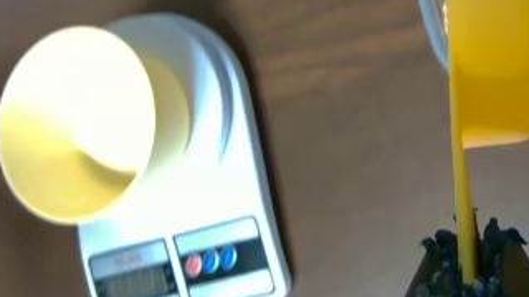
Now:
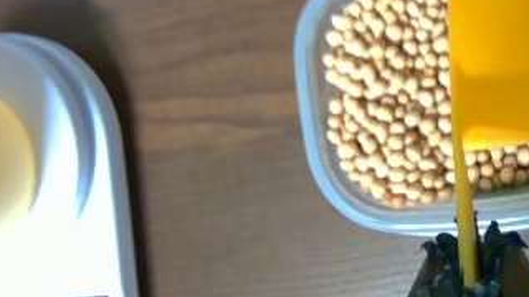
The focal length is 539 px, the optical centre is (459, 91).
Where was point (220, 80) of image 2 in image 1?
[327, 31]
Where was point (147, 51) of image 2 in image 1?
[262, 18]
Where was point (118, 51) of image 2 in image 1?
[236, 22]
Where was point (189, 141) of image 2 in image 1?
[304, 85]
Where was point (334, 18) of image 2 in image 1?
out of view
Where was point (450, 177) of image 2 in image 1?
out of view
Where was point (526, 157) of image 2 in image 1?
out of view
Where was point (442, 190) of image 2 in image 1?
out of view
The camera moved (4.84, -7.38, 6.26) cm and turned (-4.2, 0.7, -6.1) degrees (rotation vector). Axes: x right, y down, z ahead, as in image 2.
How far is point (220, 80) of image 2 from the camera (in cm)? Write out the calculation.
Match in image 1: (327, 31)
Lens distortion: small
Without the rotation = (327, 31) rotated by (4.2, -0.7, 6.1) degrees = (328, -24)
Shift in x = 328 - 220 = 108 px
Pixels from centre = 328 - 459 = -131 px
Depth = (focal length × move right - pixels from centre × move ahead) / shift = (539 × 4.84 - (-131) × 6.26) / 108 = (2608.76 - (-820.06)) / 108 = 3428.82 / 108 = 31.7 cm
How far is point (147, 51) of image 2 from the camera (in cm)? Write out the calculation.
Match in image 1: (262, 18)
Lens distortion: small
Without the rotation = (262, 18) rotated by (4.2, -0.7, 6.1) degrees = (263, -44)
Shift in x = 263 - 147 = 116 px
Pixels from centre = 263 - 459 = -196 px
Depth = (focal length × move right - pixels from centre × move ahead) / shift = (539 × 4.84 - (-196) × 6.26) / 116 = (2608.76 - (-1226.96)) / 116 = 3835.72 / 116 = 33.1 cm
